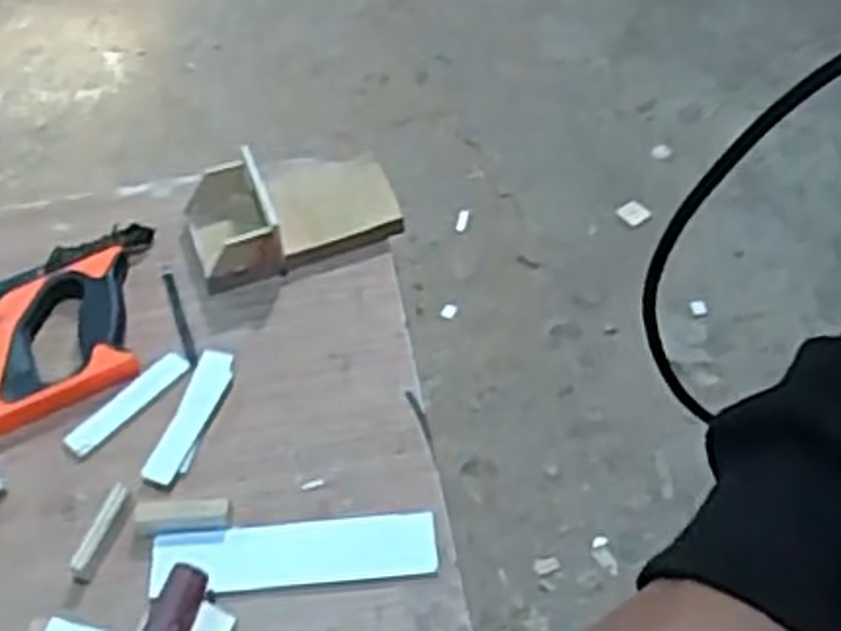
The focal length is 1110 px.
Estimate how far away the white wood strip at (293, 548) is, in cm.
72.6
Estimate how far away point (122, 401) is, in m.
0.812
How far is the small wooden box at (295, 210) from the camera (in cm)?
90.1
